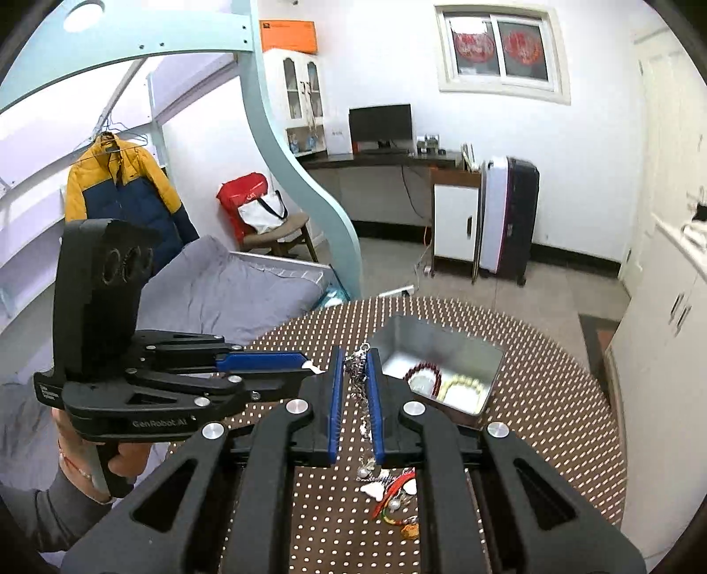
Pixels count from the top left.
the spot at pixel column 284, row 185 distance from viewpoint: 834 millimetres
farther target (the grey bed located at column 230, row 292, the spot at pixel column 377, row 153): the spot at pixel column 377, row 153
distance from camera to the spot at pixel column 580, row 375: 256 millimetres
the suitcase located at column 508, row 217 vs the spot at pixel column 404, row 309 farther: the suitcase located at column 508, row 217
measured depth of the spot at pixel column 519, row 153: 1512 millimetres
nearest to cam (the spot at pixel column 431, row 434|the spot at pixel column 233, row 315): the spot at pixel column 431, row 434
the grey bed located at column 230, row 292 ↔ the suitcase located at column 508, row 217 distance: 1479 millimetres
